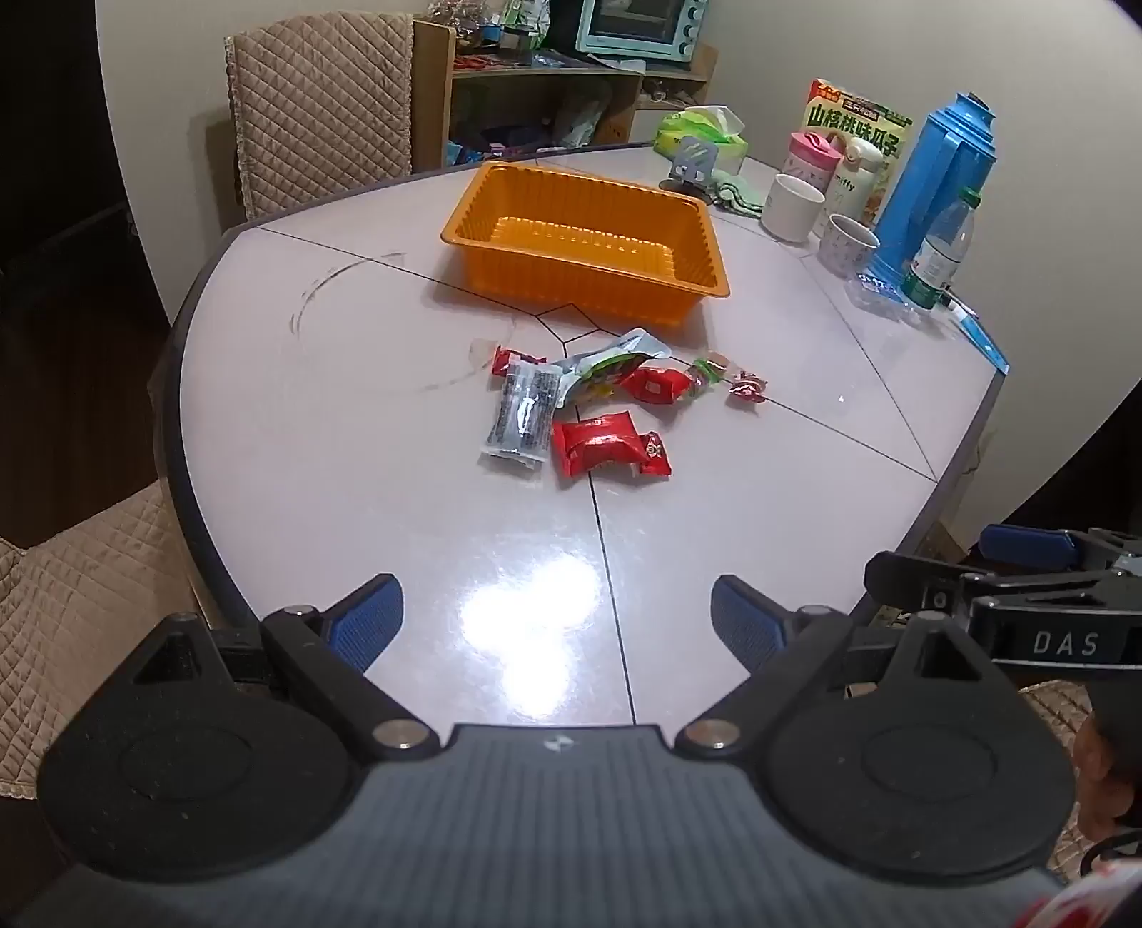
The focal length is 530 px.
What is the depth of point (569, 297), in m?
0.516
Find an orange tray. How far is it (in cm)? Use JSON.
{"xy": [537, 233], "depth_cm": 60.0}
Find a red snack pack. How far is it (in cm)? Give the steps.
Pixel: (608, 440)
Edges: (553, 450), (638, 436)
Apparent size = √((638 - 553)² + (450 - 436)²) = 86 px
Actual size ≈ 6.4 cm
Distance = focal length · actual size / apparent size = 530 · 6.4 / 86 = 39.4 cm
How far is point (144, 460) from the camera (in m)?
1.089
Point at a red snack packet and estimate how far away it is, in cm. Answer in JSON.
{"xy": [656, 465], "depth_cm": 40.1}
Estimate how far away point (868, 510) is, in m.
0.424
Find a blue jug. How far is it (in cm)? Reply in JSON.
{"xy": [953, 155], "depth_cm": 49.7}
